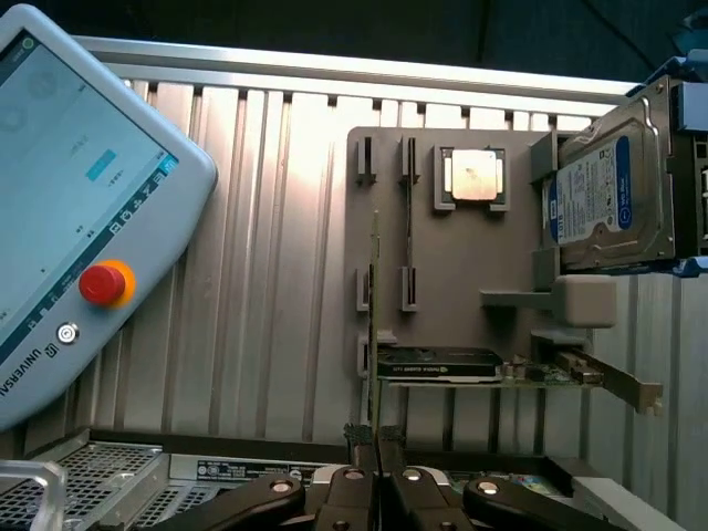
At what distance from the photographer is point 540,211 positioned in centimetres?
37.8

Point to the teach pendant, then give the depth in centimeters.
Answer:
(79, 221), 33.9 centimeters

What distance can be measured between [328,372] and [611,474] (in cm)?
26.2

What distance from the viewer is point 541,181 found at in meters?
0.373

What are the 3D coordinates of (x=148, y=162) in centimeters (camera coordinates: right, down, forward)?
(-16.1, -8.5, 34.1)

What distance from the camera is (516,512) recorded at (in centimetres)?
9.0

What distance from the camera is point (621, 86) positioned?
39.7cm

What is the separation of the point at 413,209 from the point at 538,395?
0.641ft

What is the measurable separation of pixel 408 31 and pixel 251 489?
142.2 centimetres

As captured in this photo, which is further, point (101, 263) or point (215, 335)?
point (215, 335)

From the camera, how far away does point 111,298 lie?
314 mm

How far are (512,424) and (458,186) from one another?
8.25 inches

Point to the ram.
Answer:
(374, 331)

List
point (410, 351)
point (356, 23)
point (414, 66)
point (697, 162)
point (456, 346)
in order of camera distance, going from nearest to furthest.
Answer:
point (697, 162) → point (410, 351) → point (456, 346) → point (414, 66) → point (356, 23)

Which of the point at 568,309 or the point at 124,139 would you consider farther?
the point at 124,139

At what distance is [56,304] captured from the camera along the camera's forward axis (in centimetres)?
33.2

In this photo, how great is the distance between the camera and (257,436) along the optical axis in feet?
1.189

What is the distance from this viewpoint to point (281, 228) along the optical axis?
0.378 meters

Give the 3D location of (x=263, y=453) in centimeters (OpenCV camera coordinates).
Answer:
(-7.2, 14.7, 35.0)
